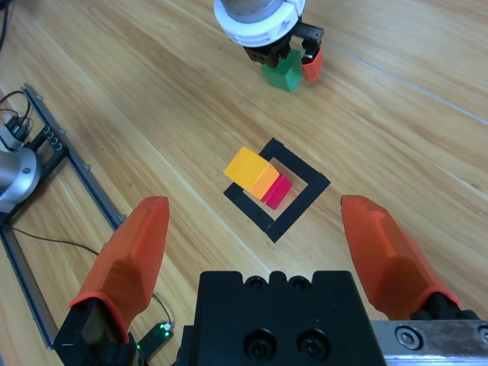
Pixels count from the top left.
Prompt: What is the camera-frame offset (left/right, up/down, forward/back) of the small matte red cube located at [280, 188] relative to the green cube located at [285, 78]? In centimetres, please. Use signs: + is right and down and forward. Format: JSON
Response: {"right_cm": -1.1, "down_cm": 14.4, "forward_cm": -3.1}

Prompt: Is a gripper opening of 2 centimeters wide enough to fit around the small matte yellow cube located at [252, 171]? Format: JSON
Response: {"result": false}

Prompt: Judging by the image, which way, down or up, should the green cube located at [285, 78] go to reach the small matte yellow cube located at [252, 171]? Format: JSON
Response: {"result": "down"}

